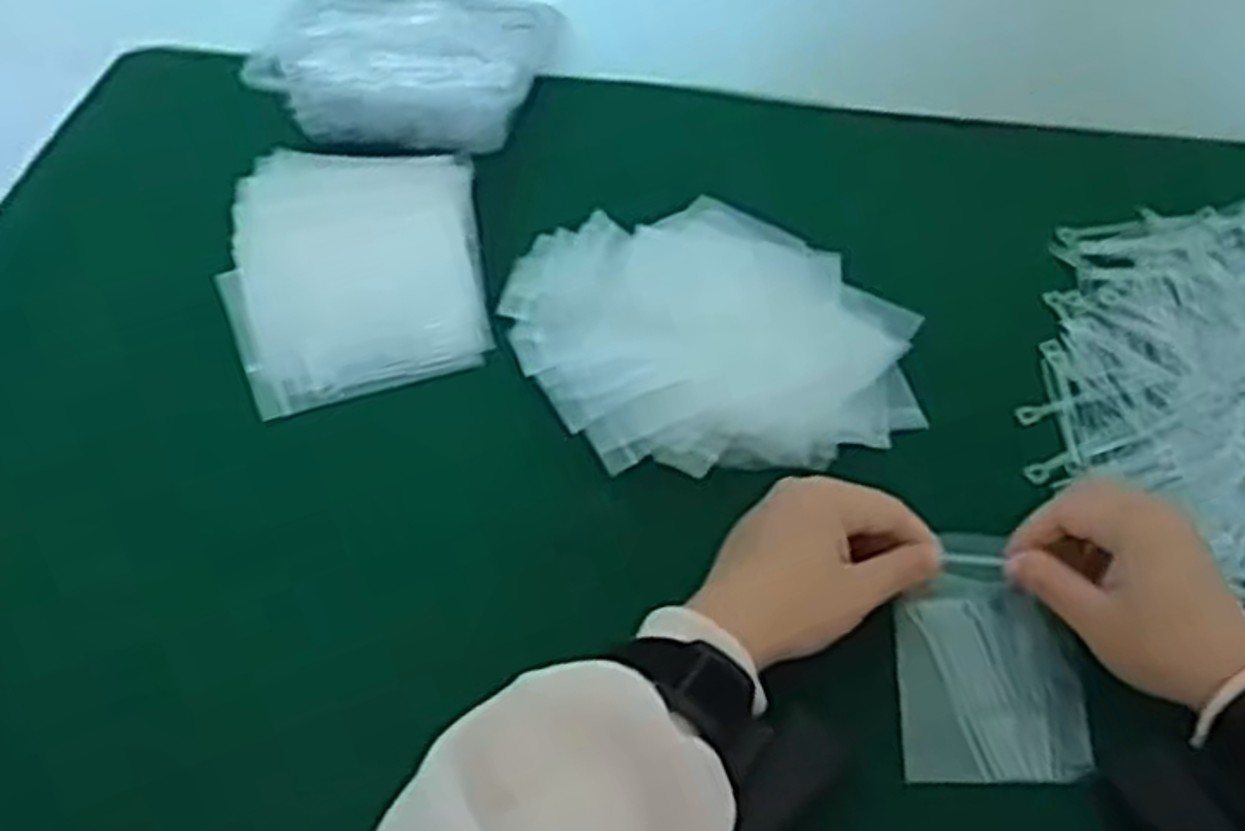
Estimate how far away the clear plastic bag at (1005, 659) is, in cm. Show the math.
Endpoints: (987, 536), (987, 785)
Real size ≈ 11.1 cm
Apparent size = 785 - 536 = 249 px
Focal length ≈ 1190 px
Depth = focal length × real size / apparent size = 1190 × 11.1 / 249 = 53.0 cm
